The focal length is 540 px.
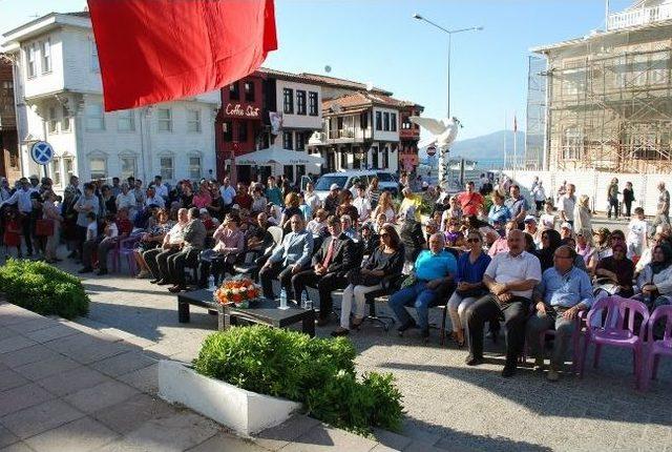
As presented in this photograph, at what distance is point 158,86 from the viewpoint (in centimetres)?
334

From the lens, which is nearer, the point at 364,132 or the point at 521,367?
the point at 521,367

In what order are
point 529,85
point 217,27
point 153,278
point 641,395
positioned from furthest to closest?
point 529,85
point 153,278
point 641,395
point 217,27

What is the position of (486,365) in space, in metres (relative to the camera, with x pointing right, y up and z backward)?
(1.72, -1.59, -6.18)

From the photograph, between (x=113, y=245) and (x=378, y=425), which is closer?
(x=378, y=425)

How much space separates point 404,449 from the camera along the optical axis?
371 cm

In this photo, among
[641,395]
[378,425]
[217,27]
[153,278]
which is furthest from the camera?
[153,278]

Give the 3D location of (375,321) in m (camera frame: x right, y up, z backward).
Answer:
(0.57, -1.37, -7.80)

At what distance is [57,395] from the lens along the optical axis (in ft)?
14.9

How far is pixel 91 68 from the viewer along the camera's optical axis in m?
25.4

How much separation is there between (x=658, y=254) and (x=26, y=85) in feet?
96.6

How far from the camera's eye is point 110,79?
10.8ft

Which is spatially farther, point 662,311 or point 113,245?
point 113,245

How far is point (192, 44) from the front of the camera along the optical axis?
319 cm

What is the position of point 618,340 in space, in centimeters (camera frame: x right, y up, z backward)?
(301, -121, -574)

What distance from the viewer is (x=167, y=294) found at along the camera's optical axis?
9.63m

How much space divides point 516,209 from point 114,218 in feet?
29.8

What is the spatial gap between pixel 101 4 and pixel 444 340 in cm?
539

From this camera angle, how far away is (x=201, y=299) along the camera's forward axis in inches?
291

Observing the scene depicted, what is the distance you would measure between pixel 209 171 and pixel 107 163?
6.28 m

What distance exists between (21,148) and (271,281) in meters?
27.5

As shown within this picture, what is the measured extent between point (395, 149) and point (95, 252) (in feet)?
147

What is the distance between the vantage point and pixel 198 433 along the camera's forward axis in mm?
3818
